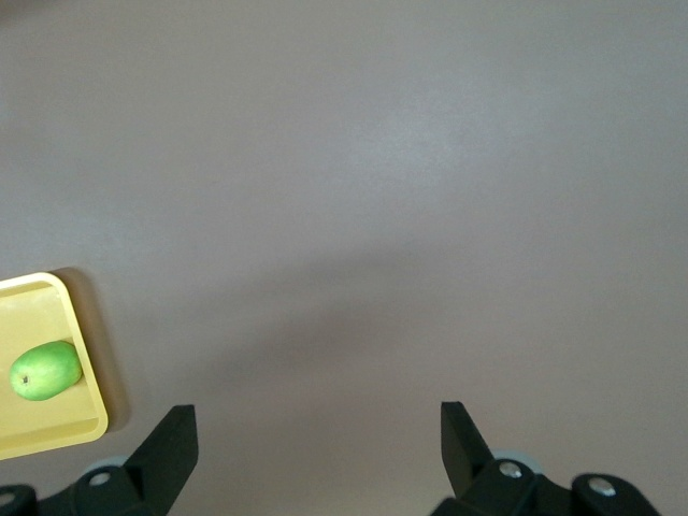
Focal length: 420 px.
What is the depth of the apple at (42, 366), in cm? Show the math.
True size ≈ 7.3 cm
Opposite edges: (35, 348), (54, 396)
Size in the image = √((54 − 35)² + (396 − 348)²) = 52 px
Distance from the camera = focal length × true size ÷ size in the image = 420 × 7.3 ÷ 52 = 59.0 cm
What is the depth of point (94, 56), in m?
0.566
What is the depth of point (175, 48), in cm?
55.9
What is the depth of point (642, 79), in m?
0.534
